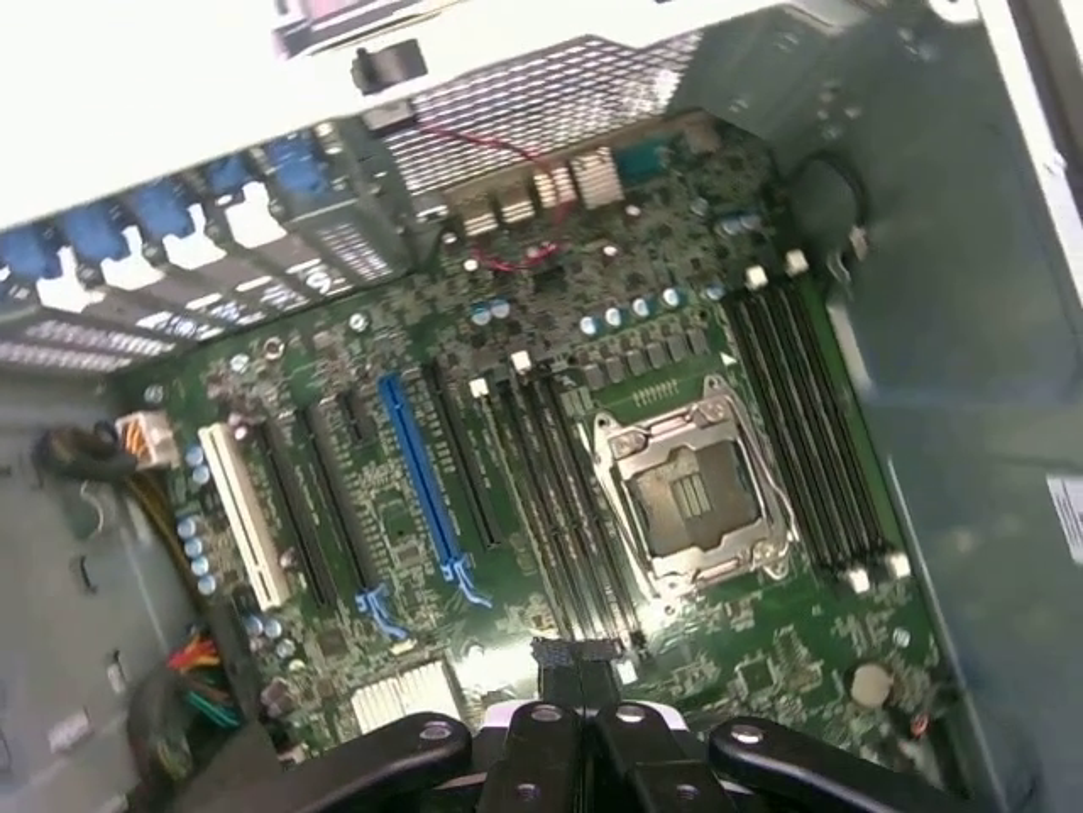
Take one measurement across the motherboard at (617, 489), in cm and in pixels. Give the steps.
Physical span ≈ 30.8 cm
Edge pixels: (242, 612), (856, 411)
Apparent span = √((856 - 242)² + (612 - 411)²) = 646 px
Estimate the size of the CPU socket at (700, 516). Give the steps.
Physical span ≈ 8.3 cm
Edge pixels: (666, 414), (722, 579)
Apparent span = √((722 - 666)² + (579 - 414)²) = 174 px
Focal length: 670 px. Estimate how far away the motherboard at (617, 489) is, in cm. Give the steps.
Depth = focal length · physical span / apparent span = 670 · 30.8 / 646 = 31.9 cm
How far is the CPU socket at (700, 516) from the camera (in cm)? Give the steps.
Depth = focal length · physical span / apparent span = 670 · 8.3 / 174 = 32.0 cm
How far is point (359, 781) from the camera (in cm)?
8.1
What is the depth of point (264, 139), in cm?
16.4
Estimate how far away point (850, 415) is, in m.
0.324
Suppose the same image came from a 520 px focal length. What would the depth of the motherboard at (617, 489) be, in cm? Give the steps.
Depth = focal length · physical span / apparent span = 520 · 30.8 / 646 = 24.8 cm
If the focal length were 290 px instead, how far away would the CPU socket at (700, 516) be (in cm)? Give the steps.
Depth = focal length · physical span / apparent span = 290 · 8.3 / 174 = 13.8 cm
